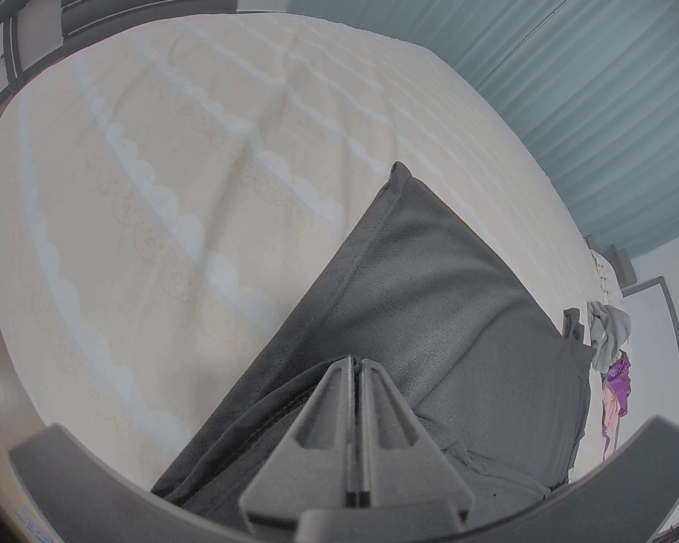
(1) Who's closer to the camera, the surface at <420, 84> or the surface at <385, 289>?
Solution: the surface at <385, 289>
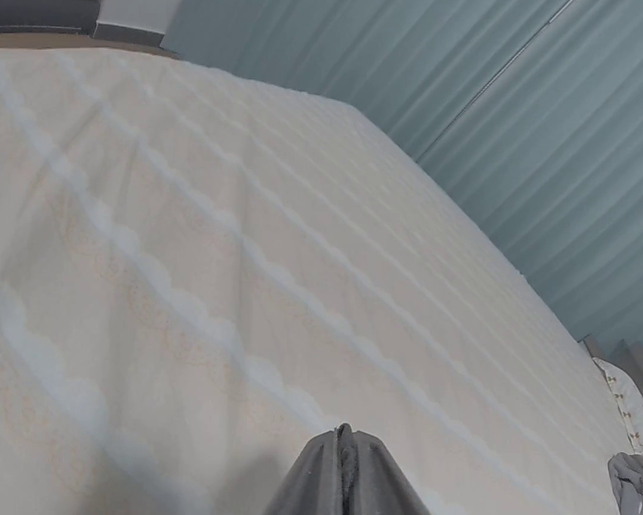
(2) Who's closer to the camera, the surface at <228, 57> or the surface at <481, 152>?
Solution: the surface at <481, 152>
